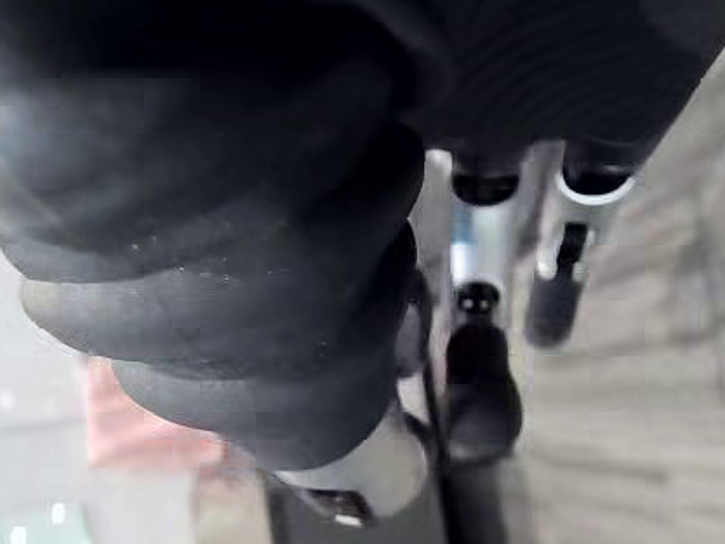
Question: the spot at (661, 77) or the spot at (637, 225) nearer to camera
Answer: The spot at (661, 77)

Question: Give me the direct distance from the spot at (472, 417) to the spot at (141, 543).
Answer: 52.6 inches

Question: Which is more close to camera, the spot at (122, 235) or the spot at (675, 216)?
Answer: The spot at (122, 235)

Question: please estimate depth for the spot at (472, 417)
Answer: 5.2 inches

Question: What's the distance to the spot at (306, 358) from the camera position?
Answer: 2.9 inches

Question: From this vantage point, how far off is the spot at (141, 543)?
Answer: 46.9 inches

